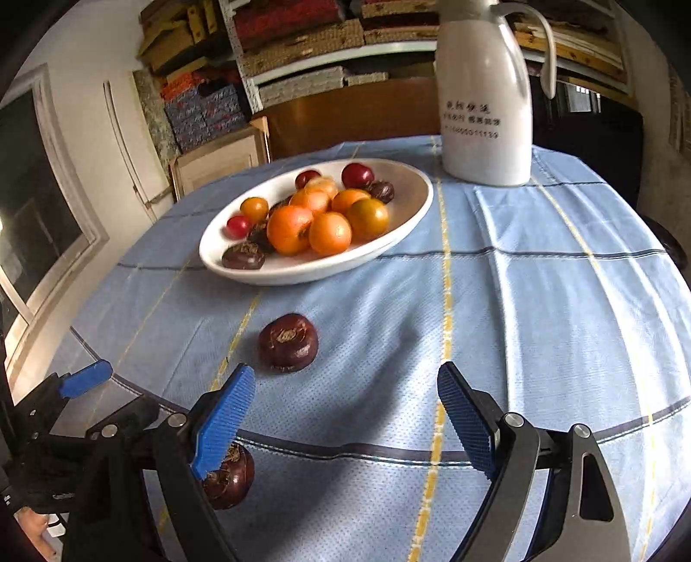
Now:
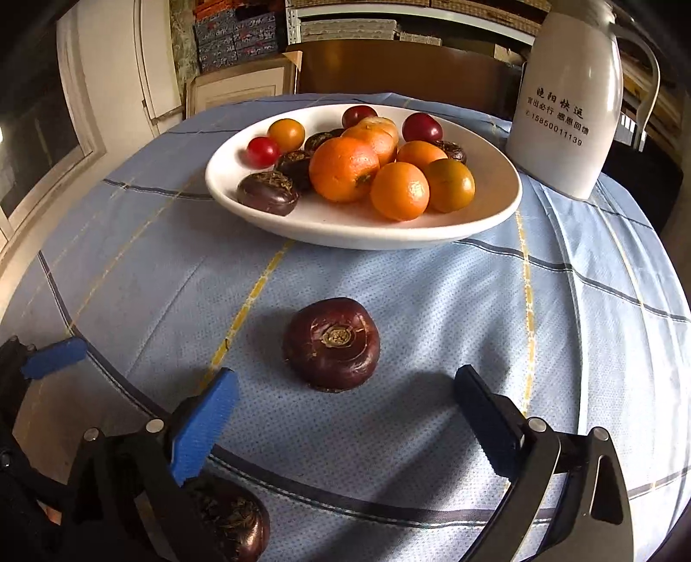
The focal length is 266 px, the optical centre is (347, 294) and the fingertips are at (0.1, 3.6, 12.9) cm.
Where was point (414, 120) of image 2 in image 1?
[349, 170]
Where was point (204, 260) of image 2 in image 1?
[208, 310]
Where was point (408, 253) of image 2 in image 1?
[344, 276]
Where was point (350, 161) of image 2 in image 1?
[292, 223]
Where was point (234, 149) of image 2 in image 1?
[218, 228]
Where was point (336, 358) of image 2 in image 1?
[287, 348]
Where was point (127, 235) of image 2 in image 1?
[148, 304]
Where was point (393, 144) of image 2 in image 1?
[327, 198]
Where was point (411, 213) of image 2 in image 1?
[339, 247]
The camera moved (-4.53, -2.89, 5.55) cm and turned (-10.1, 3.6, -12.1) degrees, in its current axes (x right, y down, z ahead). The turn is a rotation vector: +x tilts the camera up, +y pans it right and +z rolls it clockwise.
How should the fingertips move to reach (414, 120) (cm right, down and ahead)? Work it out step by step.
Match in image 1: (349, 170)
Lens distortion: too large to triangulate
Estimated depth ≈ 20.9 cm
Right of the camera ≈ 6.4 cm
Down from the camera ≈ -16.6 cm
From the fingertips = (right, down, depth) − fingertips = (6.4, -16.6, 20.9) − (0.1, 3.6, 12.9) = (6.3, -20.2, 8.0) cm
Between the fingers? no
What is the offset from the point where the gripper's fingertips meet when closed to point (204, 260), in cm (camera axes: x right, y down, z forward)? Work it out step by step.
Match in image 1: (208, 310)
Lens distortion: too large to triangulate
Estimated depth ≈ 15.7 cm
Right of the camera ≈ -9.5 cm
Down from the camera ≈ -2.3 cm
From the fingertips = (right, down, depth) − fingertips = (-9.5, -2.3, 15.7) − (0.1, 3.6, 12.9) = (-9.6, -5.9, 2.8) cm
Between the fingers? no
